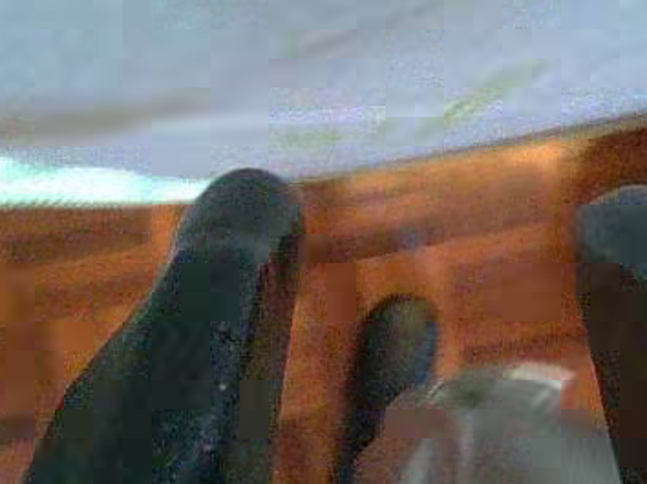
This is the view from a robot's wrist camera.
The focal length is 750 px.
Which one is less deep in the scene, the spot at (222, 240) or the spot at (74, 304)? Use a full sentence. Comparing the spot at (222, 240) with the spot at (74, 304), the nearer to the camera is the spot at (222, 240).
Is the spot at (68, 240) out past 160cm from the camera? no
Along the viewing direction, how far away is the spot at (211, 378)? Round it. Use a full sentence. The z-distance from the camera to the spot at (211, 378) is 7cm.
If you stretched a string from the spot at (68, 240) straight to the spot at (222, 240), how long would it be? Round it. Use a full sentence. distance from the spot at (68, 240) to the spot at (222, 240) is roughly 59cm
depth of the spot at (300, 48)
Round it. Use a full sentence. The spot at (300, 48) appears at a camera distance of 12cm.
Please verify whether the lens is less than 100cm from the spot at (423, 199). yes
the depth at the spot at (307, 466)? Round it. Use a full sentence. From the lens, the spot at (307, 466) is about 66cm away.
